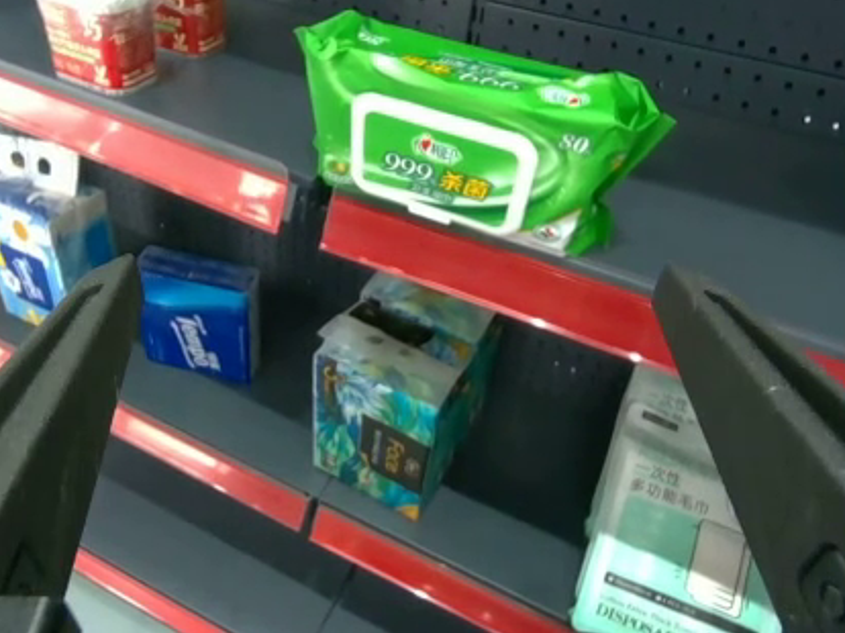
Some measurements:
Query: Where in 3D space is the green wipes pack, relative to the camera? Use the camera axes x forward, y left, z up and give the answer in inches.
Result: (14.6, -3.0, 3.6)
